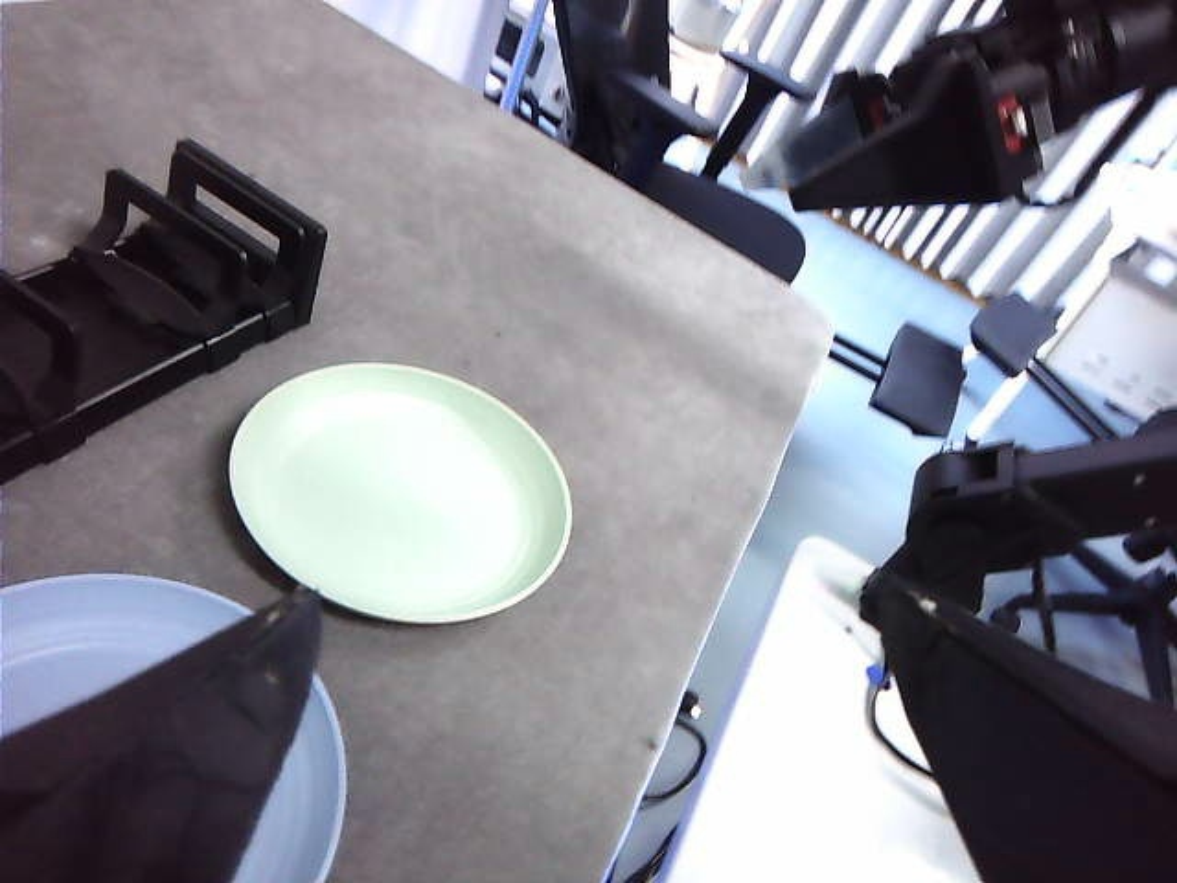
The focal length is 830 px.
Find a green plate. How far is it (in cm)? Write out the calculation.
Position in the image: (399, 490)
Endpoints: (230, 451), (569, 536)
Size in pixels = sqrt((569 - 230)**2 + (536 - 451)**2) = 349 px
Real size ~ 20.0 cm
Distance = focal length * real size / size in pixels = 830 * 20.0 / 349 = 47.6 cm
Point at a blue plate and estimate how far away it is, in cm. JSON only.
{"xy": [111, 644], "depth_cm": 38.1}
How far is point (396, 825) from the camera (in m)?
0.383
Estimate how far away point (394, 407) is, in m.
0.560
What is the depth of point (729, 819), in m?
0.454
